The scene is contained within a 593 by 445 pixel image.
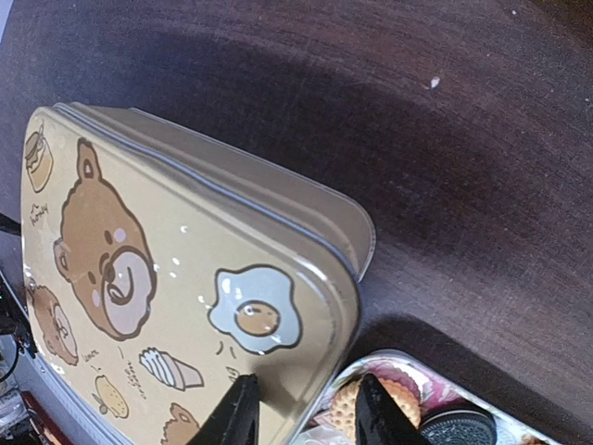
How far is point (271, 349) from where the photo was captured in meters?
0.089

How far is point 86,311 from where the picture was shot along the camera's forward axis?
12.8 centimetres

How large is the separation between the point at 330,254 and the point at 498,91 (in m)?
0.099

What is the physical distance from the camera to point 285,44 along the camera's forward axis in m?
0.134

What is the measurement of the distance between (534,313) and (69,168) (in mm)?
221

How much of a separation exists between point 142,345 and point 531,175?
7.03 inches

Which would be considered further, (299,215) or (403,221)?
(403,221)

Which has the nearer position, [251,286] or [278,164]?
[251,286]

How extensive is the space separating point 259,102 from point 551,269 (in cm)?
15.7

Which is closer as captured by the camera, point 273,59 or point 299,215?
point 299,215

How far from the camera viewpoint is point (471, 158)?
0.378 ft

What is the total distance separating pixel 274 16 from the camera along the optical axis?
13.3 cm

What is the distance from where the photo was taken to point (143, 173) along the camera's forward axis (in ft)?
0.312

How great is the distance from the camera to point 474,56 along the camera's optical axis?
106 millimetres

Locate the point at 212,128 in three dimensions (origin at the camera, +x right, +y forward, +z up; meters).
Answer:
(-0.046, 0.155, 0.048)

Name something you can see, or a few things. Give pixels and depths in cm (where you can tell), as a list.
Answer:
- printed lid (167,278): 9.9 cm
- tin (306,199)
- tray (371,363): 13.4 cm

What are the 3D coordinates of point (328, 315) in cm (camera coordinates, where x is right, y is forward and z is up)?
(0.7, 8.2, -2.6)

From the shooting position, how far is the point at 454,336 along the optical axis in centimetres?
12.9
